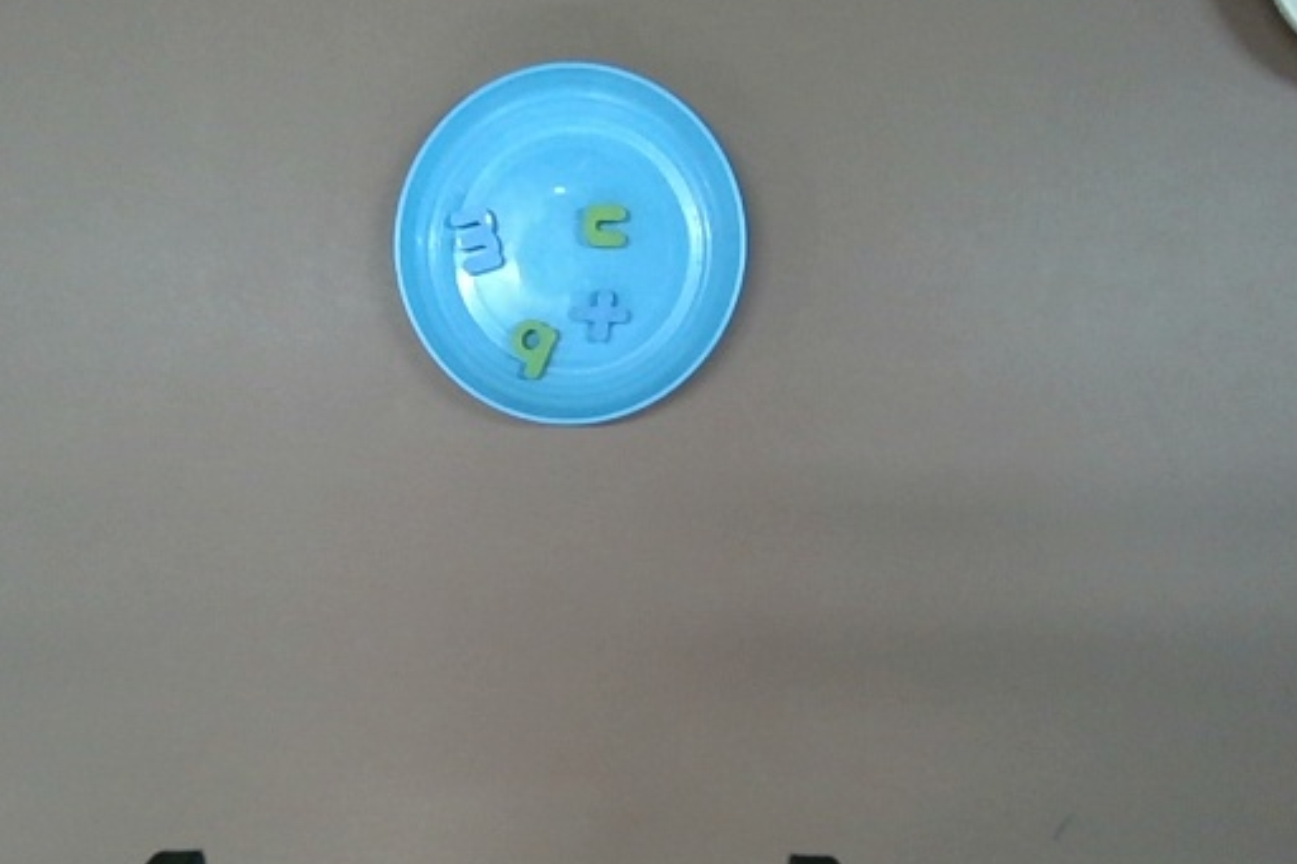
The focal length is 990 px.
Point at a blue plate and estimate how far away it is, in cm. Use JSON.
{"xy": [568, 249], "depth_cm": 57.4}
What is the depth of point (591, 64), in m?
0.538
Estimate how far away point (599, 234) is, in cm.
57.0
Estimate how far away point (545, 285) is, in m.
0.578
